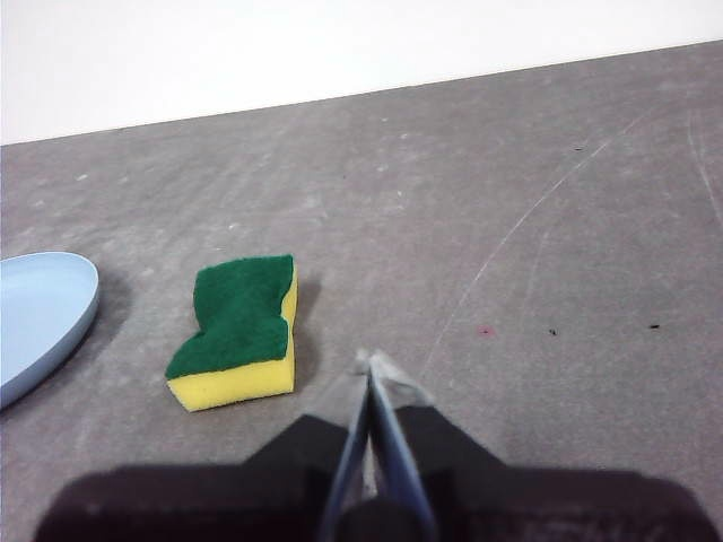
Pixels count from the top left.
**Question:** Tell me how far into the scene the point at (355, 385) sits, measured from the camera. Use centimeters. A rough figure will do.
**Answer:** 11 centimeters

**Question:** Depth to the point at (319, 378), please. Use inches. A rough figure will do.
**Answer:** 12 inches

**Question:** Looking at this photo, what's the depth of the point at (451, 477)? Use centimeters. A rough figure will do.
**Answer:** 6 centimeters

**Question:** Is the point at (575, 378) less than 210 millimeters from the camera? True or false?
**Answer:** false

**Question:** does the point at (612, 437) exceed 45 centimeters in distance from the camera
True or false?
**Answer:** false

